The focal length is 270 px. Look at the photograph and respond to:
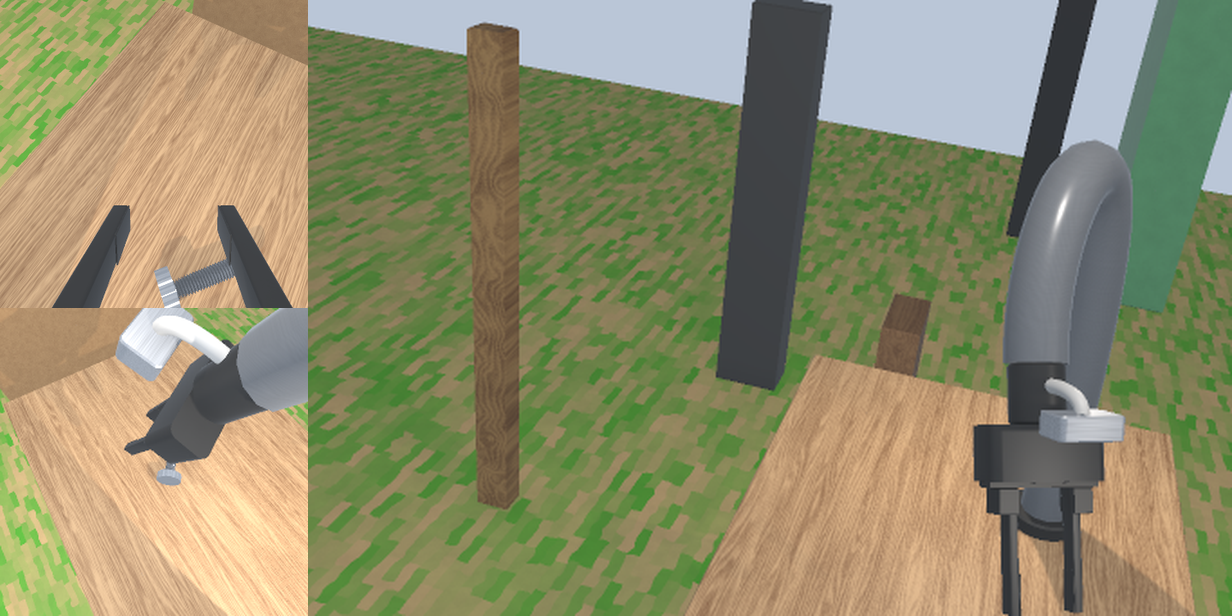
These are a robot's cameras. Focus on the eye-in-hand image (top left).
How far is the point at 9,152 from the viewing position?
1175 mm

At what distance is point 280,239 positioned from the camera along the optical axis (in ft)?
1.00

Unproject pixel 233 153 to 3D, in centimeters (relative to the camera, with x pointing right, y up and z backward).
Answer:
(10.7, 0.0, -35.0)

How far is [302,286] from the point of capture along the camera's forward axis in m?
0.28

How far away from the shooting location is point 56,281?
293 millimetres

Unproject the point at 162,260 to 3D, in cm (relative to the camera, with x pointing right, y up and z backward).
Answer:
(1.0, -12.0, -29.9)

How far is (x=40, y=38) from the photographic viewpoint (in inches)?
56.21

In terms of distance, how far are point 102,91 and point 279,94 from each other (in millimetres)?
262

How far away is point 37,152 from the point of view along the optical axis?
35.4cm

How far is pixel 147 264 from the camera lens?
29.8cm

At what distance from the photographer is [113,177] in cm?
33.9

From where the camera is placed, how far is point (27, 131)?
3.981 feet

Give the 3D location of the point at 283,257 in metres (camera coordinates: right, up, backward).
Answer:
(0.151, -0.119, -0.298)
